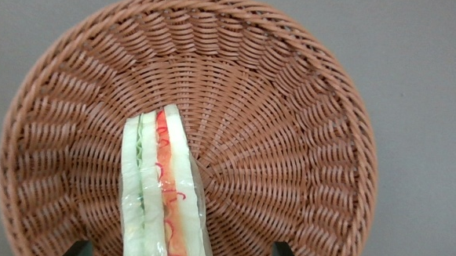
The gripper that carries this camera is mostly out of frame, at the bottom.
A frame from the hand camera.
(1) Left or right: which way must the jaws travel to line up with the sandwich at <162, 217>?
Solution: left
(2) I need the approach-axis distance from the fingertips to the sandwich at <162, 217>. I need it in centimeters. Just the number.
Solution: 2
